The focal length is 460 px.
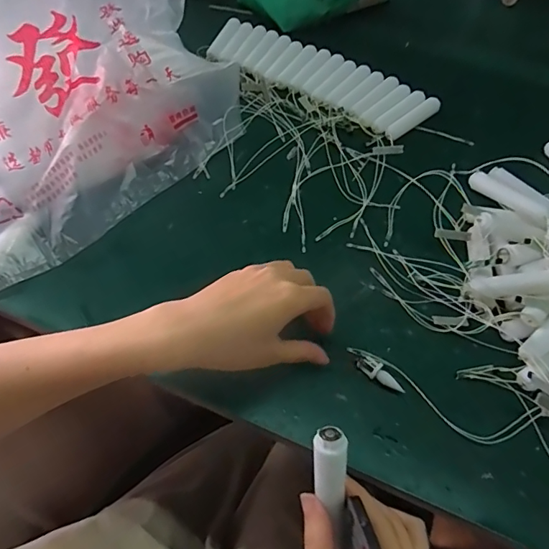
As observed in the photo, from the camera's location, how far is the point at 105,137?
0.433 meters

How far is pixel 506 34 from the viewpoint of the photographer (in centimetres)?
69.5

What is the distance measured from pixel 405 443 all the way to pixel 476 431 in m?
0.055

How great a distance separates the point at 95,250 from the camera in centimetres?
43.0

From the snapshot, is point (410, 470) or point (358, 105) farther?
point (358, 105)

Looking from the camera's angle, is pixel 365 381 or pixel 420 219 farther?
pixel 420 219

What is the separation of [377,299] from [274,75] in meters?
0.334

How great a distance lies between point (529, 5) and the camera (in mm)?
726

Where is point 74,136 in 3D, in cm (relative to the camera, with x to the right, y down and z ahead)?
(-18.5, -12.8, 42.2)

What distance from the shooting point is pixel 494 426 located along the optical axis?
34.2 centimetres

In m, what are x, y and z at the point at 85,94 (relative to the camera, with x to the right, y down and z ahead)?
(-0.180, -0.171, 0.435)

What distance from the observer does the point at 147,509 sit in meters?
0.545

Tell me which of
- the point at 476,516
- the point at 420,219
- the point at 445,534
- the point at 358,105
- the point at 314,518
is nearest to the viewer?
the point at 314,518

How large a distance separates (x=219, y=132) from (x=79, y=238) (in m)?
0.191

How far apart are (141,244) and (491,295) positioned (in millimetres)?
319

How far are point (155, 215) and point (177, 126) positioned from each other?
0.320ft

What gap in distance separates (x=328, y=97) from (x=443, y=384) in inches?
14.27

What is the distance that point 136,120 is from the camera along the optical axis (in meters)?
0.444

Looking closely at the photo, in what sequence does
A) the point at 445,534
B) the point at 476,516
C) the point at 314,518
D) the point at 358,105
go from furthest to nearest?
the point at 445,534 > the point at 358,105 > the point at 476,516 > the point at 314,518

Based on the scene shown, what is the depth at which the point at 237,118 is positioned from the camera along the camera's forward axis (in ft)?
1.714

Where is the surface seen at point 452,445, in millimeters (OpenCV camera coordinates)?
(131, 126, 337)

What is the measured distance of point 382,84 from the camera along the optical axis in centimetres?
56.6

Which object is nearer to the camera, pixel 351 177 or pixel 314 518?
pixel 314 518
